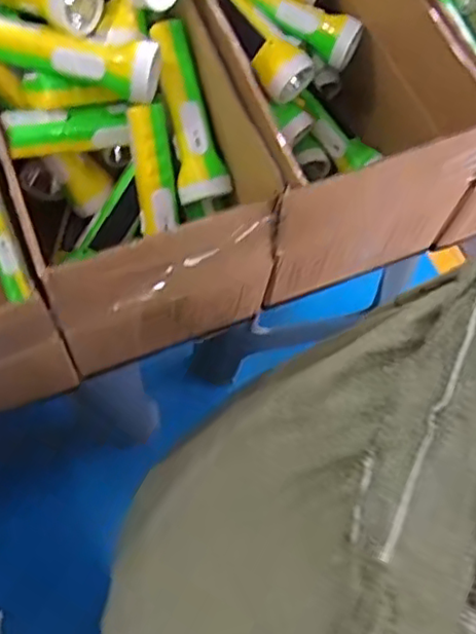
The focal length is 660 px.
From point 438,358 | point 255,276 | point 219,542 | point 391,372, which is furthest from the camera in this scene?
point 255,276

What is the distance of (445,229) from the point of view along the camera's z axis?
28.76 inches

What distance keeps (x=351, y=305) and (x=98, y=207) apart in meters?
0.496

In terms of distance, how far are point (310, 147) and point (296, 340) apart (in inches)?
16.50

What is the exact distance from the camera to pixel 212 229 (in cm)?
51.9

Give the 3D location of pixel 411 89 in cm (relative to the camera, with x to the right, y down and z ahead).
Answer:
(17.0, -22.3, 64.8)

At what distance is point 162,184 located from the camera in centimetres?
60.8

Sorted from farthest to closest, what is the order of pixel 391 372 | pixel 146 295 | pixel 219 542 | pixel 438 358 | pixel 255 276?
pixel 255 276 > pixel 146 295 > pixel 219 542 > pixel 391 372 > pixel 438 358

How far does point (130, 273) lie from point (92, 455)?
0.638 metres

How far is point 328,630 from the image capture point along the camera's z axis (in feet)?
1.358

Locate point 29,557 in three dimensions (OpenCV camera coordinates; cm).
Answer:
(-34.1, 39.3, 106.2)

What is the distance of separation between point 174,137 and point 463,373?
377 millimetres

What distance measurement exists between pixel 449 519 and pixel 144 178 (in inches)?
15.93

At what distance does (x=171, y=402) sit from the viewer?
1165mm

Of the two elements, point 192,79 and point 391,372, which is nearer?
point 391,372

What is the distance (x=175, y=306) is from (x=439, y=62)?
319 mm

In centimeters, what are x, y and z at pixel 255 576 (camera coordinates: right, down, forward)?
(1.2, 17.4, 44.1)

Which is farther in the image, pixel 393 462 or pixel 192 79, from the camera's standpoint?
pixel 192 79

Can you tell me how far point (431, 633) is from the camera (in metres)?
0.343

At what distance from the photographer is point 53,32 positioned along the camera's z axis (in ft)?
1.911

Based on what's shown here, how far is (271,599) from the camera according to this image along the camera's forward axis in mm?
435

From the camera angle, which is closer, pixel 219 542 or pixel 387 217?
pixel 219 542

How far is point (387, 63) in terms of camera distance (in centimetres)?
67.9
